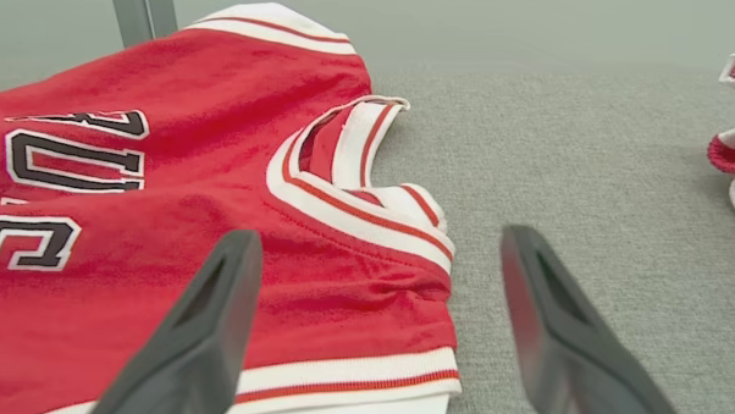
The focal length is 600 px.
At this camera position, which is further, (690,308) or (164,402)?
(690,308)

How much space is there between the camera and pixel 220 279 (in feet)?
0.308

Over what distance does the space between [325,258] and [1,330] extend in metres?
0.119

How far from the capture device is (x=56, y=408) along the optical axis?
0.606 feet

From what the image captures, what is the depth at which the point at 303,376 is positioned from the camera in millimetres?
203

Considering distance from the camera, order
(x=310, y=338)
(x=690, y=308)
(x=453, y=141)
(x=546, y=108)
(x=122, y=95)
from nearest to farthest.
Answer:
1. (x=310, y=338)
2. (x=690, y=308)
3. (x=122, y=95)
4. (x=453, y=141)
5. (x=546, y=108)

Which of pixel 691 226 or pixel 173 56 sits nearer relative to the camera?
pixel 691 226

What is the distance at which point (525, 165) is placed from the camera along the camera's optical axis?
12.71 inches

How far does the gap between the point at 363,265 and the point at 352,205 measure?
0.025 m

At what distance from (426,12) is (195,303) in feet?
2.403

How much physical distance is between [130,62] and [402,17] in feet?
1.676

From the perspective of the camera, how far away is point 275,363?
0.206 meters

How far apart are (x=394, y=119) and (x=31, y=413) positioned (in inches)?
9.56

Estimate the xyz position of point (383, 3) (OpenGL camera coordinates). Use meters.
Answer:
(0.019, 0.258, -0.756)

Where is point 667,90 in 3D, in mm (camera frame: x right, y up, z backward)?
(209, 82, -424)

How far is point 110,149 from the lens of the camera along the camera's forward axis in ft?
0.945

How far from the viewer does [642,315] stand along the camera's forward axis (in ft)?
0.790

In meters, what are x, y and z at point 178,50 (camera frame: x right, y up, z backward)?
(-0.103, 0.085, -0.324)

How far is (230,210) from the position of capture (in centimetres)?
23.8

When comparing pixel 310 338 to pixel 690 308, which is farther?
pixel 690 308

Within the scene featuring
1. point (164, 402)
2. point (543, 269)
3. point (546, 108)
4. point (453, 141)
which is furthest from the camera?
point (546, 108)

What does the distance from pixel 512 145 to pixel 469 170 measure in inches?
1.52

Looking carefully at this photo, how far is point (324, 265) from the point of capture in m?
0.236
